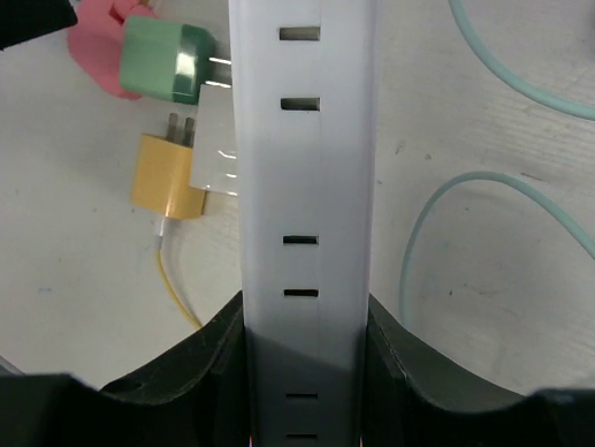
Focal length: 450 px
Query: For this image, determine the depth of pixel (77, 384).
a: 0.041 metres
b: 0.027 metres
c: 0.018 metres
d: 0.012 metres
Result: a
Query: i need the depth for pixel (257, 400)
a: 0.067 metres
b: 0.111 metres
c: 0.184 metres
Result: b
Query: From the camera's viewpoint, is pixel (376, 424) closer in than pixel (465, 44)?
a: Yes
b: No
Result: a
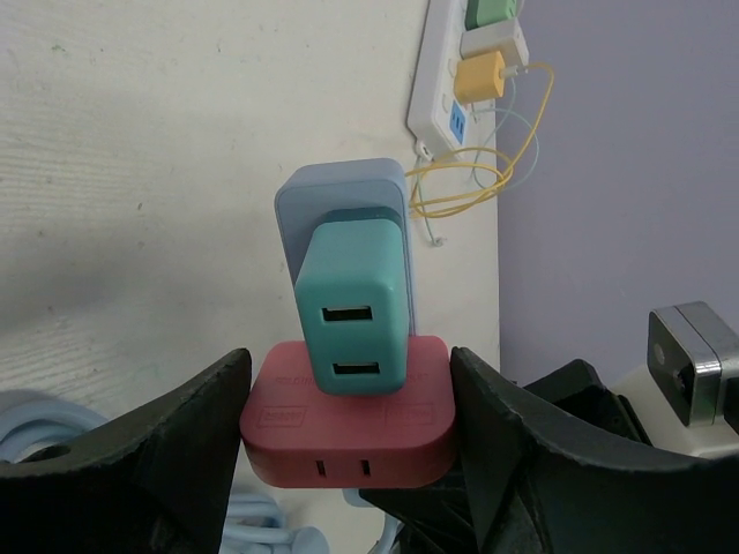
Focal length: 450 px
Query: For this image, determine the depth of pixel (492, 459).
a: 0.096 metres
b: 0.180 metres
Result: a
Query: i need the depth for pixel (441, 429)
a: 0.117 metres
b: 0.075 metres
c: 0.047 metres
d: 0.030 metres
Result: a
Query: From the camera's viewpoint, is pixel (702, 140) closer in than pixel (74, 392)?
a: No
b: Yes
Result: a
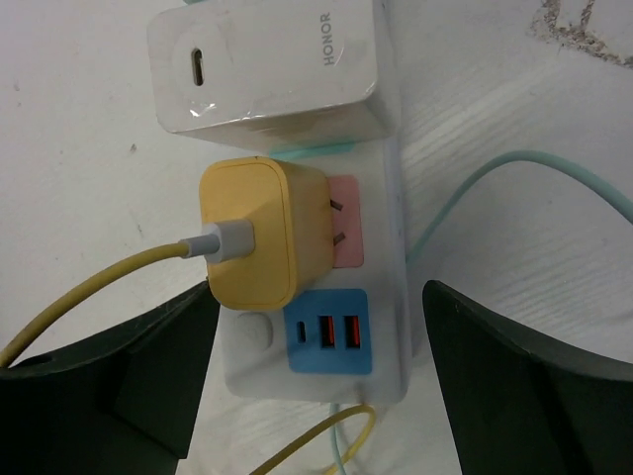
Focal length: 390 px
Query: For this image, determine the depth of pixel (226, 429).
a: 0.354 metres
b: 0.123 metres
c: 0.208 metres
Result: c
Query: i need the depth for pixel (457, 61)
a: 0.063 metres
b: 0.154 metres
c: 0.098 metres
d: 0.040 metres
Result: b
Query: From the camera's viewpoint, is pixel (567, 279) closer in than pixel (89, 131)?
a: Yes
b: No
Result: a
